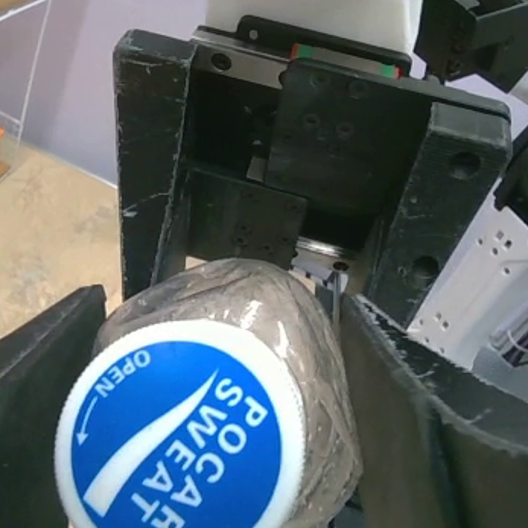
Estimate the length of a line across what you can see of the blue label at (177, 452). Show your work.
Physical size ≈ 2.4 cm
Opposite edges: (73, 452), (280, 452)
Size in the image = 280 - 73 = 207 px
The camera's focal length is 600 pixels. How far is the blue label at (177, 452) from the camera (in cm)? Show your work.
Depth = focal length * physical size / size in the image = 600 * 2.4 / 207 = 7.0 cm
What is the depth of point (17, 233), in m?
0.700
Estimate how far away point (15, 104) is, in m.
0.869
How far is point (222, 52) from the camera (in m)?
0.167
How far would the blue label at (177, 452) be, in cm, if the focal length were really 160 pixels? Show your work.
Depth = focal length * physical size / size in the image = 160 * 2.4 / 207 = 1.9 cm
